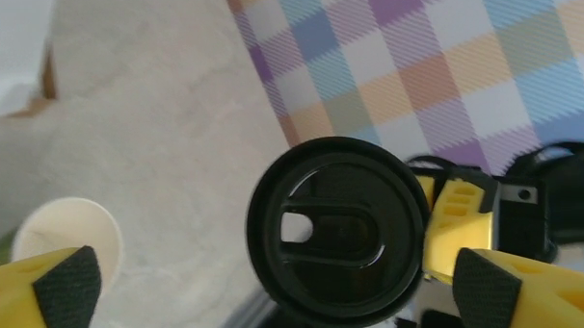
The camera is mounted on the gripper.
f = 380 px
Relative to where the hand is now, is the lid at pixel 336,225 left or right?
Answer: right
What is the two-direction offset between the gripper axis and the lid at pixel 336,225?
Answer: right 2.9 cm / down 4.6 cm
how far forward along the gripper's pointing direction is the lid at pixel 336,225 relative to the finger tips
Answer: 6.9 cm
